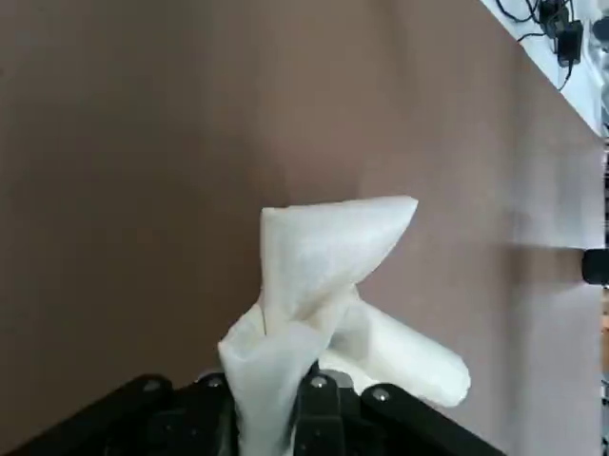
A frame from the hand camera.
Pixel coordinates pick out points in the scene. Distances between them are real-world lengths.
The Euclidean distance from point (x=499, y=152) to point (x=385, y=83) measures 28 cm.
The Euclidean distance from point (x=502, y=124) to point (x=217, y=135) measures 49 cm.
The Euclidean distance from point (x=504, y=342) to point (x=429, y=210) measures 28 cm.
The range from the camera to point (x=502, y=124) is 56 cm.
The distance from the camera to point (x=504, y=342) comes out to 55 cm.
